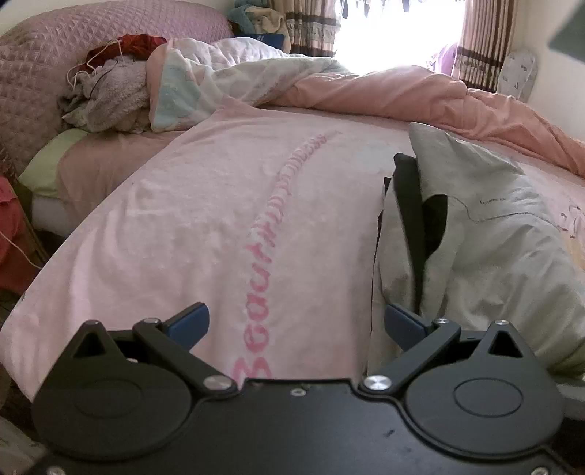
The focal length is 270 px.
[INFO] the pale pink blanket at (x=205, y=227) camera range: 31 centimeters
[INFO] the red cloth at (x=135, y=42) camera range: 66 centimeters
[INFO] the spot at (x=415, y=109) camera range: 69 centimeters
